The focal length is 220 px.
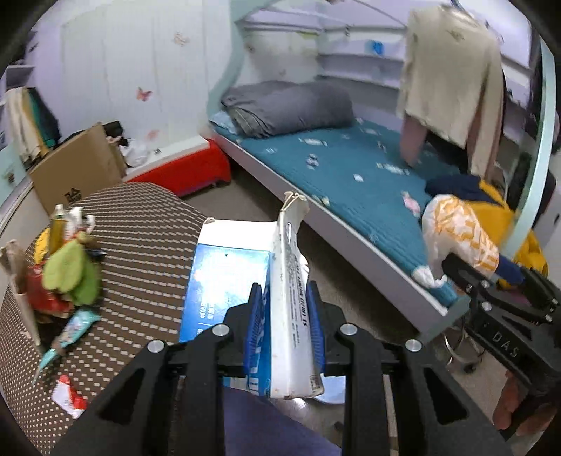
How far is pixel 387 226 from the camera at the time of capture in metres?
0.628

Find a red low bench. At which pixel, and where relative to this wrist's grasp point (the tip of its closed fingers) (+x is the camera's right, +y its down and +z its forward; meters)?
(189, 172), offset (-0.658, -0.474, 1.256)

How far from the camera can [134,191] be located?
1.091 feet

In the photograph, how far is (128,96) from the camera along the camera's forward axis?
1027 mm

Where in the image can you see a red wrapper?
(44, 291)

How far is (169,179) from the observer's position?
132.2 cm

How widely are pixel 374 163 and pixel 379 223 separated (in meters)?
0.489

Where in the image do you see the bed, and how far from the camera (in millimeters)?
(351, 175), 869 millimeters

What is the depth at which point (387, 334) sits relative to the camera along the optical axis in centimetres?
77.4

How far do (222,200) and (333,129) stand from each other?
948 millimetres

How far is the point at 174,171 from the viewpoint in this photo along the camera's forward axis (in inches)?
51.57

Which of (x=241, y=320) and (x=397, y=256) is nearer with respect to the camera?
(x=241, y=320)

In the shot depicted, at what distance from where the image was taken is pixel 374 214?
2.214 ft

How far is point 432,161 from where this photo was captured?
1.029 metres

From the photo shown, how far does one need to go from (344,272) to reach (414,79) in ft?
3.104

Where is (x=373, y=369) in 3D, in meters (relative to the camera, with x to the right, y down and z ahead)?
(0.028, 0.042, 0.052)

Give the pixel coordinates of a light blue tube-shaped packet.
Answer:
[70, 333]

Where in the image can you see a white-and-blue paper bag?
(245, 281)

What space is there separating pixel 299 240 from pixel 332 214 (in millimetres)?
490

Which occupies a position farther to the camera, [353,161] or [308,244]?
[308,244]

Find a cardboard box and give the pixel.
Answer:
[81,165]

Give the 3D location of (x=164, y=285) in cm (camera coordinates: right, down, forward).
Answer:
(-11.9, 5.2, 19.0)

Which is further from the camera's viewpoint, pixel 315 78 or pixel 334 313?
pixel 315 78
